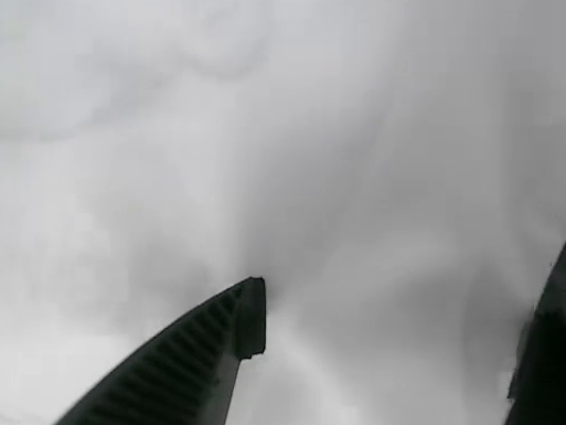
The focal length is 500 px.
Along the camera's viewing axis, point <442, 319> is 0.129 m out.
The camera is separated from point <396, 375> by 0.134 m.
The distance of point <442, 319> from point <146, 151> is about 0.094 m.
From where the picture was taken, point <555, 46> is about 0.117 m away.
Point <146, 151> lies at roughly 0.144 m from the camera.
The Euclidean distance from point <228, 226> to point <130, 212> measures 0.030 m.
